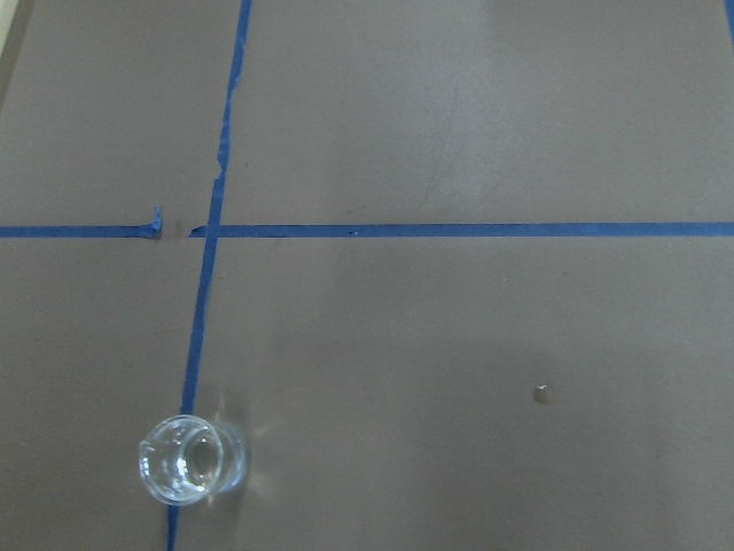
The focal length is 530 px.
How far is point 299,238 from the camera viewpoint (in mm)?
404

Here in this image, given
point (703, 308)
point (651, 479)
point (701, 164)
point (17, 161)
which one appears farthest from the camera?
point (17, 161)

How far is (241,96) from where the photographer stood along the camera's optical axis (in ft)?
1.47

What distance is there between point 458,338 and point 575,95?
0.693 ft

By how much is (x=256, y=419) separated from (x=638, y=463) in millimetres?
250

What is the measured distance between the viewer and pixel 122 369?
1.283 feet

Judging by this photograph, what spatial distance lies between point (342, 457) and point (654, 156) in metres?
0.31

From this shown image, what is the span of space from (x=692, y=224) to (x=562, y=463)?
0.19 meters

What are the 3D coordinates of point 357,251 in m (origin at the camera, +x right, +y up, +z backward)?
(-0.008, 0.016, -0.395)

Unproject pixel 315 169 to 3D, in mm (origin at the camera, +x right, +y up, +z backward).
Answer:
(-42, 83, -420)

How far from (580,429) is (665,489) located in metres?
0.06

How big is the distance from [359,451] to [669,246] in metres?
0.26

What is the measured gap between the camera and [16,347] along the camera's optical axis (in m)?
0.41

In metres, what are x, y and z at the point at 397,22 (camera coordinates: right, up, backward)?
(0.025, 0.214, -0.451)

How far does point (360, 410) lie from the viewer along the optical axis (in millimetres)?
361

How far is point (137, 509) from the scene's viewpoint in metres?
0.36

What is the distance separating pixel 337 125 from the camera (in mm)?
429

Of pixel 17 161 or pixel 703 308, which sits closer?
pixel 703 308

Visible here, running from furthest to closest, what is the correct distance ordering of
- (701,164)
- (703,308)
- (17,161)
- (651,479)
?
(17,161) → (701,164) → (703,308) → (651,479)

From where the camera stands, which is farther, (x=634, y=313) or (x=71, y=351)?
(x=71, y=351)

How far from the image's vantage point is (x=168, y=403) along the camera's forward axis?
379 mm

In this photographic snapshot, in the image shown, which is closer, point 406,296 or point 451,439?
point 451,439

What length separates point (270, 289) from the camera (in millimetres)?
395
